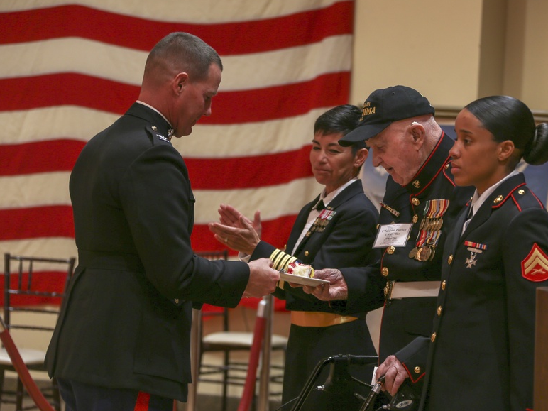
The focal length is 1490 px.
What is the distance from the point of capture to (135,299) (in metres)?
3.59

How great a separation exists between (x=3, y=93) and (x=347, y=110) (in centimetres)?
576

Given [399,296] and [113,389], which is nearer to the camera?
[113,389]

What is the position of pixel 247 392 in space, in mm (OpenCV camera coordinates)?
(-139, 979, 7799)

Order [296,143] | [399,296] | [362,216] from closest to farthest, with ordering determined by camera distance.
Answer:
[399,296], [362,216], [296,143]

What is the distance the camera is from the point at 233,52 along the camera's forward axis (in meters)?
10.5

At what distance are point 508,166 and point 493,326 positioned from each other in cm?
47

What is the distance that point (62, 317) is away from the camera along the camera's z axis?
150 inches

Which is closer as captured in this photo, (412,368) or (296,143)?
(412,368)

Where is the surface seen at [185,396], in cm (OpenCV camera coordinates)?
(-22, 48, 377)

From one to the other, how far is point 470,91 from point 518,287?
5.93 meters

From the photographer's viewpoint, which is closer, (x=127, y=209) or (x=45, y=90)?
(x=127, y=209)

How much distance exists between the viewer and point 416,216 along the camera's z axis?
4.54 metres

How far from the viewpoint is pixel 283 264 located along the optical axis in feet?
15.7

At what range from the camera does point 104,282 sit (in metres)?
3.61

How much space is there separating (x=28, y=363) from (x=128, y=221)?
516 centimetres

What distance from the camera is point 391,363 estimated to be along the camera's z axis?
3911mm

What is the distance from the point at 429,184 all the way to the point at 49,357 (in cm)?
135

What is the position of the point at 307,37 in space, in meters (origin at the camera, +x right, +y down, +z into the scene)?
(0.23, -1.16, 10.24)

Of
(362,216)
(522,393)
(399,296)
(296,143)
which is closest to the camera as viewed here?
(522,393)

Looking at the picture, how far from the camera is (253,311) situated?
10608 millimetres

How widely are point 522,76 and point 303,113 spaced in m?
1.57

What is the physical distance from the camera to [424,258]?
168 inches
